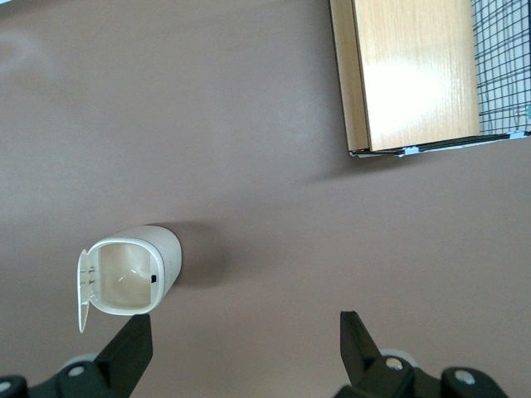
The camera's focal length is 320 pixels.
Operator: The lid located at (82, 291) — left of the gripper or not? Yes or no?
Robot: Yes
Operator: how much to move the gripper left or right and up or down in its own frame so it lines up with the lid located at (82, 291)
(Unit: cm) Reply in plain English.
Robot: The gripper should go 26.9 cm left and 12.3 cm down.
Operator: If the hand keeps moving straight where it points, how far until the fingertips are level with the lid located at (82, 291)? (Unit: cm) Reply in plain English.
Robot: 30.1 cm or so.
